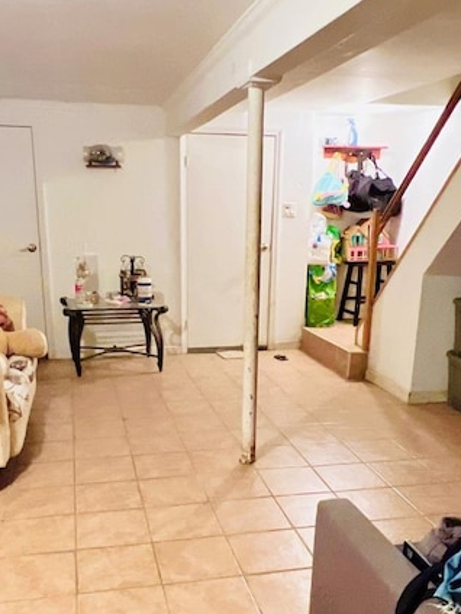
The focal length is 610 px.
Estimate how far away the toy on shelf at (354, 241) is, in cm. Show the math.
Edge pixels: (356, 224), (354, 262)
Actual size ~ 36.5 cm
Size in pixels = sqrt((356 - 354)**2 + (262 - 224)**2) = 38 px
Depth = focal length * actual size / size in pixels = 610 * 36.5 / 38 = 585.9 cm
